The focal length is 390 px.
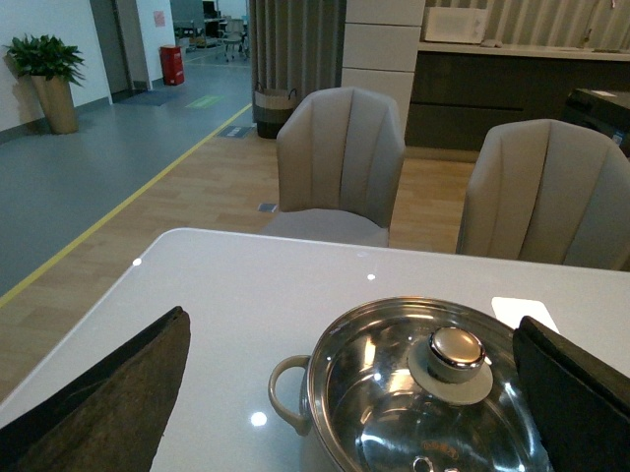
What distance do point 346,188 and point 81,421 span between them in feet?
5.055

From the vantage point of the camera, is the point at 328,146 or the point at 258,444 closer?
the point at 258,444

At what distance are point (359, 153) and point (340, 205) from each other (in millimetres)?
238

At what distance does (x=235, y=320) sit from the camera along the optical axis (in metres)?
0.618

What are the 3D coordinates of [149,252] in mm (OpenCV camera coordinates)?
(-326, 19, 775)

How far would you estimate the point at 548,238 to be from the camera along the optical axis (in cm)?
117.9

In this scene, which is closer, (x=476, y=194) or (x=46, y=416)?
(x=46, y=416)

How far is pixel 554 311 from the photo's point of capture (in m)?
0.665

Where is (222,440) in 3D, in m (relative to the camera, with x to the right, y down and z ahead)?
(-0.102, 0.220, 0.436)

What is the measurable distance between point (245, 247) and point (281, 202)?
0.785 m

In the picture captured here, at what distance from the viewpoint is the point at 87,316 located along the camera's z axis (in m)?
0.613

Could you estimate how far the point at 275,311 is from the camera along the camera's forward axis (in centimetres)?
64.0

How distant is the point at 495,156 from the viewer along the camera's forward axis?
1099 millimetres

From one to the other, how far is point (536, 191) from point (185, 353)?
127.1 centimetres

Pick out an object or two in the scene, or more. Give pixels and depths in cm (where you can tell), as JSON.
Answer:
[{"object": "pot", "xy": [296, 414]}, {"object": "lid knob", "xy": [455, 350], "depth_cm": 31.1}]

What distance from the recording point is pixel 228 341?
1.890 ft

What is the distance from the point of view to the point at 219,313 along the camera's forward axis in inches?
24.85
